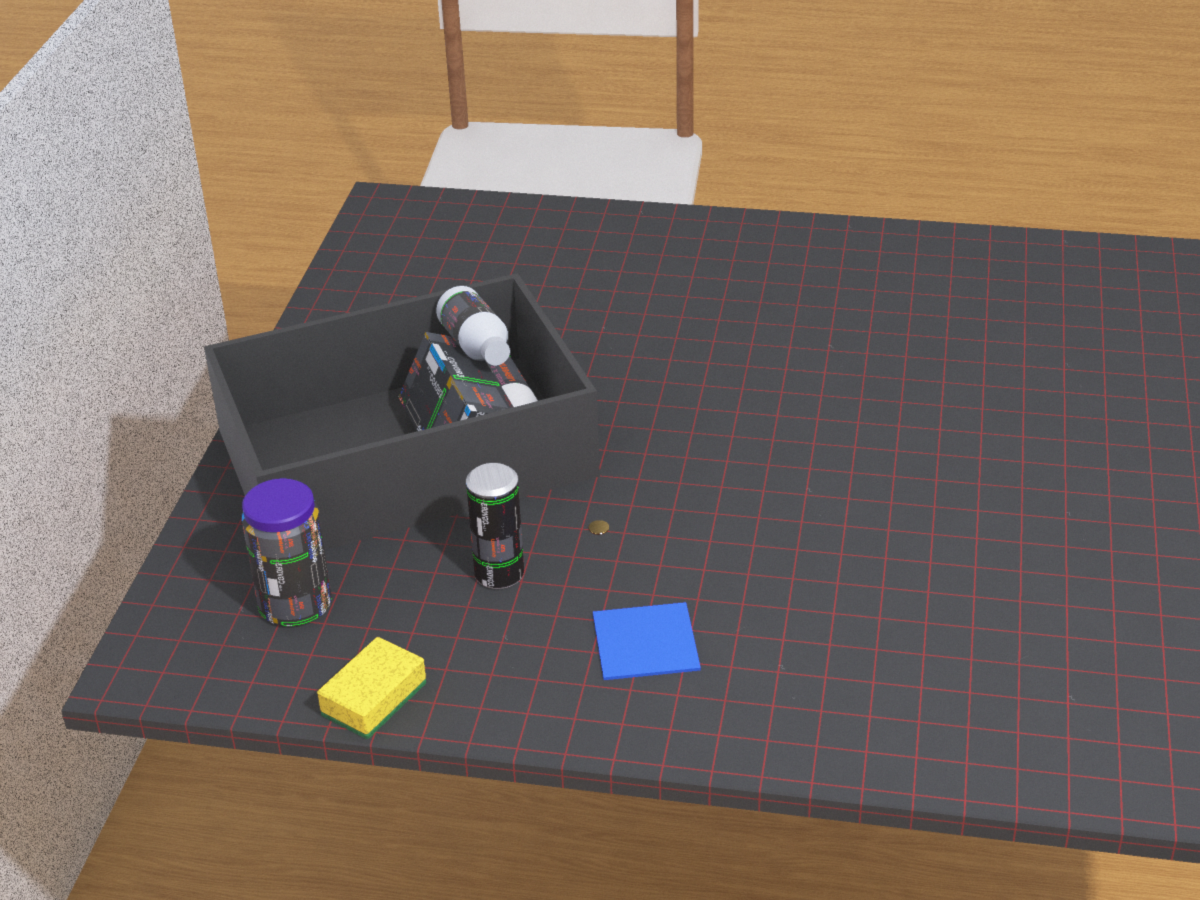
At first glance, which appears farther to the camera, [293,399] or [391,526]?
[293,399]

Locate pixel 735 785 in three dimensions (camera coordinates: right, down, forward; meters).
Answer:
(0.127, 0.315, 1.802)

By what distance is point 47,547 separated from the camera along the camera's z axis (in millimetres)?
2389

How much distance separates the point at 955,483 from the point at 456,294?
0.61m

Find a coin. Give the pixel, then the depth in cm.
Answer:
[598,527], 210.0 cm

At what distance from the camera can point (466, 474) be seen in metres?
2.10

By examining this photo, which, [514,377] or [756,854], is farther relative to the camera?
[756,854]

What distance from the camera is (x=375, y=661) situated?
1.90 m

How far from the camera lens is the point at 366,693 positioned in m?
1.86

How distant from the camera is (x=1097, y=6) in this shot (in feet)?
15.01

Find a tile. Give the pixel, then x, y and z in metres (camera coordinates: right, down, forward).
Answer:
(645,641), at (0.046, 0.195, 1.953)

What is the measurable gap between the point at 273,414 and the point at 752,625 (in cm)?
65.6

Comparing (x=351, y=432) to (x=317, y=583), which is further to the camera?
(x=351, y=432)

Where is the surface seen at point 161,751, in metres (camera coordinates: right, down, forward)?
(-0.627, 0.431, 2.747)

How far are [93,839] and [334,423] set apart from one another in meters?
0.76

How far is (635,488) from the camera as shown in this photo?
2155 mm

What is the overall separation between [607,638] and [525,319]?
48.2 cm

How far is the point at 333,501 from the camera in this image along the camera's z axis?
2.05 meters

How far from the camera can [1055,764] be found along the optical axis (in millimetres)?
1811
